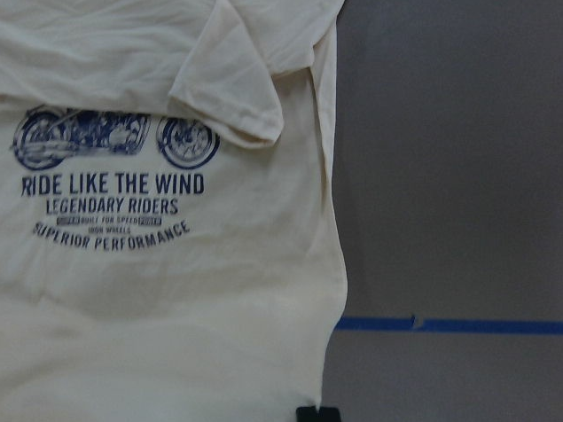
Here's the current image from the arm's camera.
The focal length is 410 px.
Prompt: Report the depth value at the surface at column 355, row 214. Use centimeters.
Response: 33.4 centimeters

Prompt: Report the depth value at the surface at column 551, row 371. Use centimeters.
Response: 32.4 centimeters

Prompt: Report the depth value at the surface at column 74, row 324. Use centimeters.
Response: 34.2 centimeters

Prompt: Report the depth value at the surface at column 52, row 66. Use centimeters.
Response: 34.1 centimeters

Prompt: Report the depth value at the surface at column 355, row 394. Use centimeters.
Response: 33.0 centimeters

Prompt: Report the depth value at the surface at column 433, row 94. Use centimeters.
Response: 33.5 centimeters

